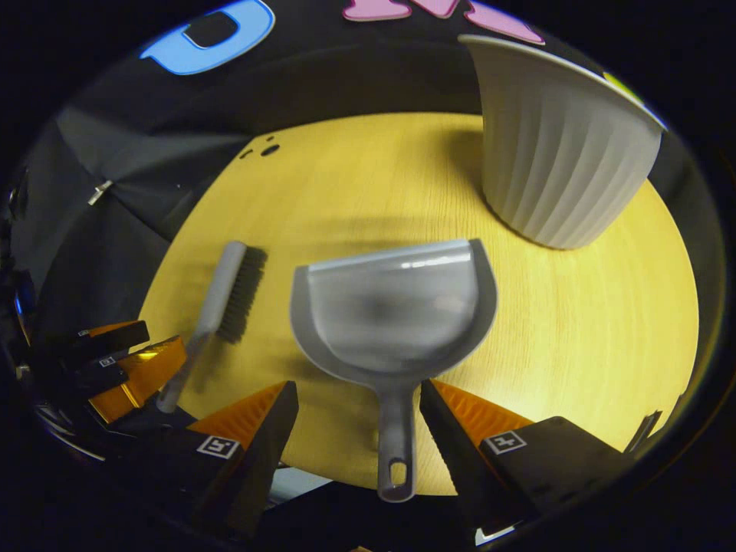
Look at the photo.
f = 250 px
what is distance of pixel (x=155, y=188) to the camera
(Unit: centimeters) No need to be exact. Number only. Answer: 54
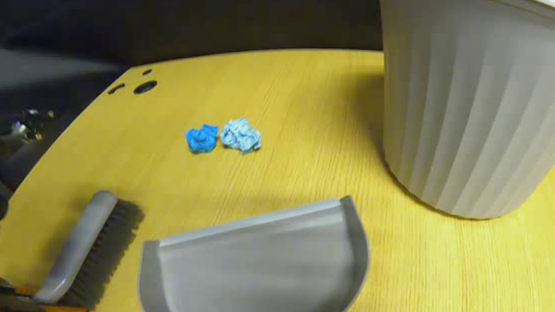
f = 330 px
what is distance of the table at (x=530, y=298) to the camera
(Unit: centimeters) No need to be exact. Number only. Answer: 21
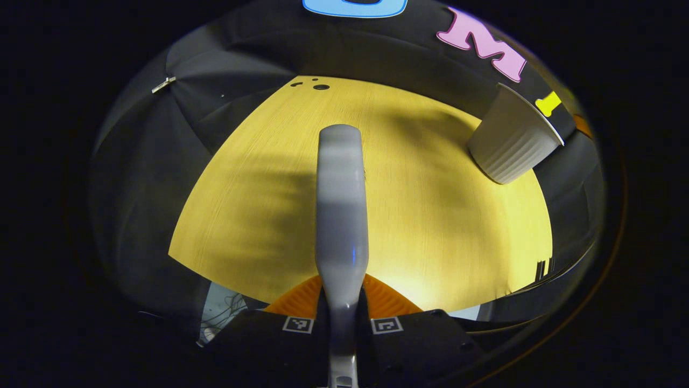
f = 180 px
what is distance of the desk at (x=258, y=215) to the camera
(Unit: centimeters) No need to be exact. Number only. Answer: 24
